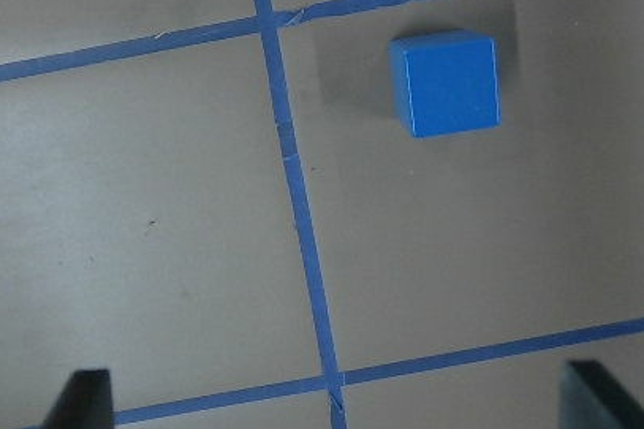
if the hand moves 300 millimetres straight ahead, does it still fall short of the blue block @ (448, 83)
No.
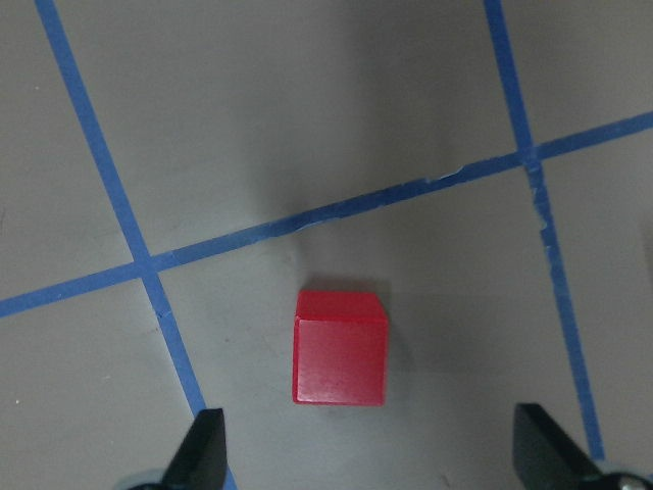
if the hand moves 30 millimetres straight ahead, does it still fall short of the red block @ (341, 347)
Yes.
